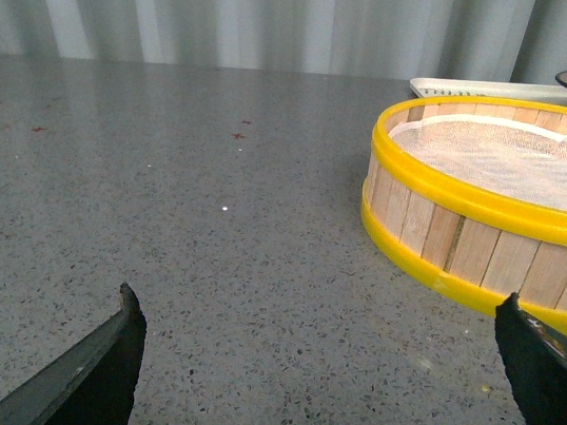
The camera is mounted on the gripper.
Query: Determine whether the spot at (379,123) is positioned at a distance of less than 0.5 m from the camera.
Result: Yes
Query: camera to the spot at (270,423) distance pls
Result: About 0.168 m
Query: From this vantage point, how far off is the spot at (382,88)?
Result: About 0.684 m
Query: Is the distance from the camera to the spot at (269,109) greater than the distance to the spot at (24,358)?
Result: Yes
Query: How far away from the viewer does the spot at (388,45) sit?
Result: About 0.731 m
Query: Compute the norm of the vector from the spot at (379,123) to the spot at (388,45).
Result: About 0.500 m
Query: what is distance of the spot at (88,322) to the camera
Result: About 0.211 m
